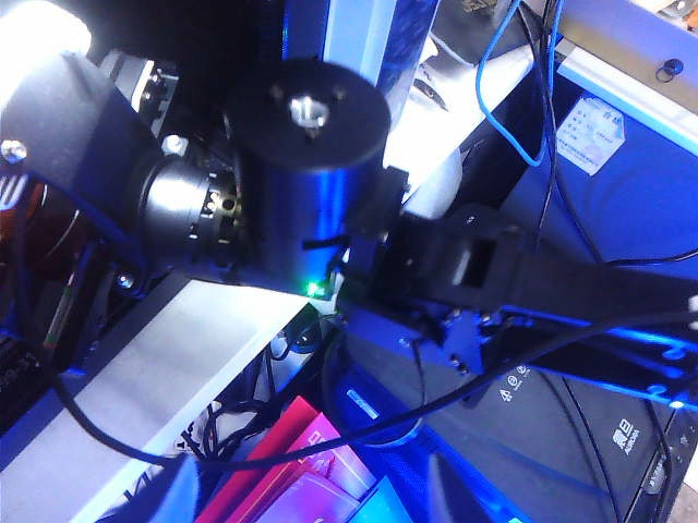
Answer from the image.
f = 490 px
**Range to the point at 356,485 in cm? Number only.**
64.1

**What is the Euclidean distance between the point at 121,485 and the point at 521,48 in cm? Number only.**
54.5

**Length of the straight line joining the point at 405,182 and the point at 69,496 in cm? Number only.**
26.1

